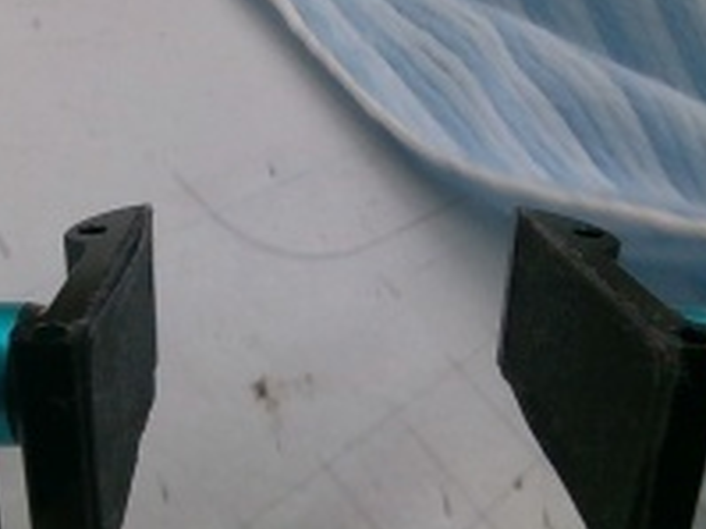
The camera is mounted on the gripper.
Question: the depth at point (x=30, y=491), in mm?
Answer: 70

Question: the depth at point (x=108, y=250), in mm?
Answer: 85

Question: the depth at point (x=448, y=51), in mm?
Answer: 225

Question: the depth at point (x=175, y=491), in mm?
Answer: 128

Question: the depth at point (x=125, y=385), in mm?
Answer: 82

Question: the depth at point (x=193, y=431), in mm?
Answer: 135

